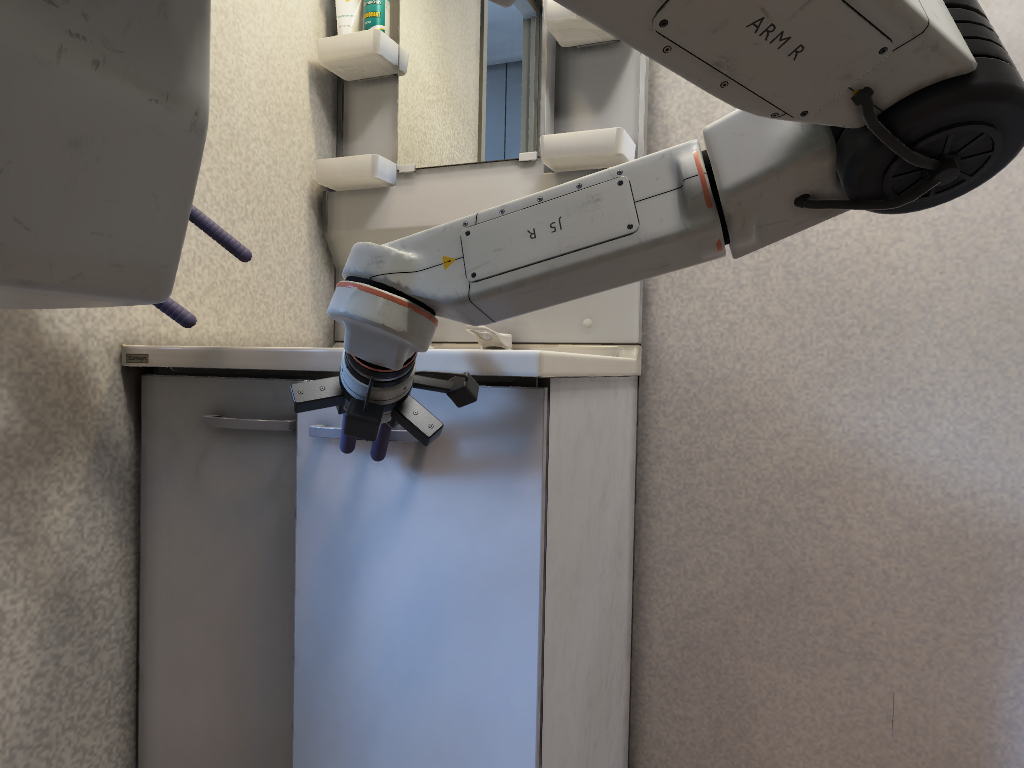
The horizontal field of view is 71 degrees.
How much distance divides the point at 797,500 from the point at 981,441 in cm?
26.3

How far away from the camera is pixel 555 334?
4.021 feet

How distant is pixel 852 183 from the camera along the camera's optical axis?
435 mm

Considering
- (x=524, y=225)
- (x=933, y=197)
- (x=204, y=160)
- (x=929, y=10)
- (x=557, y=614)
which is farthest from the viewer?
(x=204, y=160)

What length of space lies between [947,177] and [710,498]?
2.639ft

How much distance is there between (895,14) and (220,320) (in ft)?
3.34

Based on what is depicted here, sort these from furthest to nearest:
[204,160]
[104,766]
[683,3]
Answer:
1. [204,160]
2. [104,766]
3. [683,3]

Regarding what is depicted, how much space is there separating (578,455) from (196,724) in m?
0.63

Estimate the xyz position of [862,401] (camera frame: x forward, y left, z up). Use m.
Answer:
(1.073, -0.527, -0.026)

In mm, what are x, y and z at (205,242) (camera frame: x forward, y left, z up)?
(1094, 470, 217)

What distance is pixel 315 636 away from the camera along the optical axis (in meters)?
0.83

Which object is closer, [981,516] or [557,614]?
[557,614]

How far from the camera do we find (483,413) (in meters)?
0.78

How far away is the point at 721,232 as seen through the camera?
485 mm

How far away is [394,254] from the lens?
547mm

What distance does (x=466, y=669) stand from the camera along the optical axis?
79.0cm

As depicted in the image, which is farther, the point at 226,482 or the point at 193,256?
the point at 193,256

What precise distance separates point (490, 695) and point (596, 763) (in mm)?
337

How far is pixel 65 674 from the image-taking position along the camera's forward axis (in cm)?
90.3

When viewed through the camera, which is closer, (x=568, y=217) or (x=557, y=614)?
(x=568, y=217)

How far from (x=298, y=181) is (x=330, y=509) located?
2.339 ft

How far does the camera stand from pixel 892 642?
106.2 cm

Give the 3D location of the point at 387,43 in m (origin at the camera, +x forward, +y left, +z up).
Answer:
(1.263, 0.220, 0.603)
